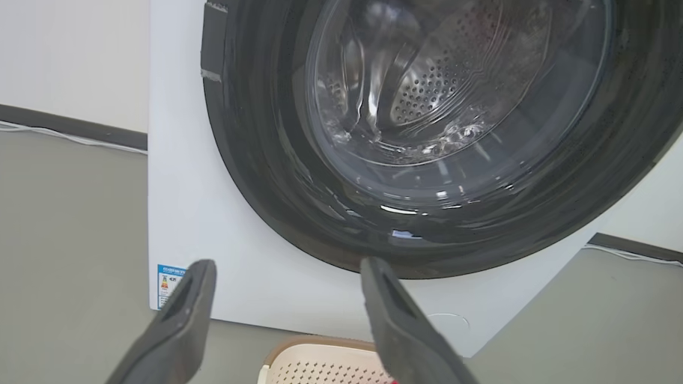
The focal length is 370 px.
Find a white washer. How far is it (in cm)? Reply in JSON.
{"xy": [276, 7], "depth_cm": 31.5}
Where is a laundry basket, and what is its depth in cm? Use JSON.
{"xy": [320, 369], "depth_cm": 52.0}
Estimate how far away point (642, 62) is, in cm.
32.5
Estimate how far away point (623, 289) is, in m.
0.981
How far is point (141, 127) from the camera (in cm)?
102.4
